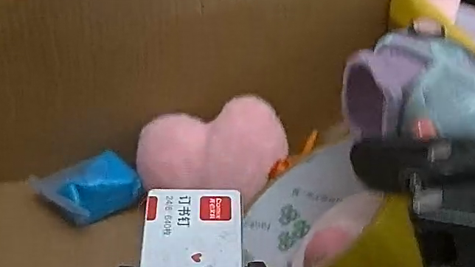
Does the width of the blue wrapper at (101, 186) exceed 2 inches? no
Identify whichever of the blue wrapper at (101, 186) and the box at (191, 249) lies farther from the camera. Of the blue wrapper at (101, 186) and the box at (191, 249), the camera is farther from the blue wrapper.
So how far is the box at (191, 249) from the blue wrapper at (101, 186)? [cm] In the real scene, the box at (191, 249) and the blue wrapper at (101, 186) are separated by 14.1 centimetres, point to point.
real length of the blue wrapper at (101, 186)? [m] The real-world length of the blue wrapper at (101, 186) comes to approximately 0.046 metres.
